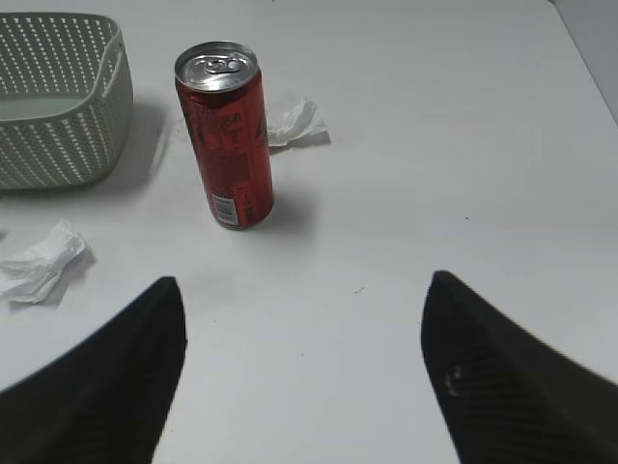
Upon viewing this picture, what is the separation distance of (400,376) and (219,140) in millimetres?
201

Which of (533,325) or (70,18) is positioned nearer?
(533,325)

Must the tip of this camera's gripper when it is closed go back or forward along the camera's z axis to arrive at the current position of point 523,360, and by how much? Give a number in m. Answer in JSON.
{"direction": "back", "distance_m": 0.040}

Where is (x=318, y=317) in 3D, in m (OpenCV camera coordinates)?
(0.005, 0.076, 0.349)

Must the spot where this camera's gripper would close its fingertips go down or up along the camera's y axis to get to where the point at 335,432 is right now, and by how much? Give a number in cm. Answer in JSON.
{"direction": "down", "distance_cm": 11.2}

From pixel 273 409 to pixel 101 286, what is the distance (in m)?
0.165

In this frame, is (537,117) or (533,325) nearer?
(533,325)

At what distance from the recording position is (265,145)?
13.90 inches

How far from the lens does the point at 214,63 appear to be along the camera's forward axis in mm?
305

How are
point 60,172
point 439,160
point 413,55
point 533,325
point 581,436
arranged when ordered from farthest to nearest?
1. point 413,55
2. point 439,160
3. point 60,172
4. point 533,325
5. point 581,436

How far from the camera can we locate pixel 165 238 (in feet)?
1.297

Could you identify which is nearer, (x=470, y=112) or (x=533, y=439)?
(x=533, y=439)

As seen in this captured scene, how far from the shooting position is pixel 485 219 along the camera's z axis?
1.314ft

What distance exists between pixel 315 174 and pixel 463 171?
0.442 ft

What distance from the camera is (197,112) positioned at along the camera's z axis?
0.999ft

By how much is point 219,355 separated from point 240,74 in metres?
0.191

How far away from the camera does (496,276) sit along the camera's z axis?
0.367 metres

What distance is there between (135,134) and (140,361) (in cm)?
42.1

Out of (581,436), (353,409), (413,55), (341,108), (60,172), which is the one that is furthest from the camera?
(413,55)

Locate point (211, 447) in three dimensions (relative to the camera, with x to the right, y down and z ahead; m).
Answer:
(-0.062, 0.145, 0.298)

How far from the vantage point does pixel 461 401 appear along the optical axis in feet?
0.328

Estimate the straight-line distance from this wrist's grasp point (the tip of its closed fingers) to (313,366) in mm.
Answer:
220

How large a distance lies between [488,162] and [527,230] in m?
0.078

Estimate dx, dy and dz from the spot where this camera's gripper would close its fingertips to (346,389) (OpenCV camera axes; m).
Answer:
(0.024, 0.091, 0.196)

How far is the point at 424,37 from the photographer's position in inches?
22.22

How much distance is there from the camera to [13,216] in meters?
0.413

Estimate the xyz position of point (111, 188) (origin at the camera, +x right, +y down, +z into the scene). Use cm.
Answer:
(-18.0, -2.4, 43.0)
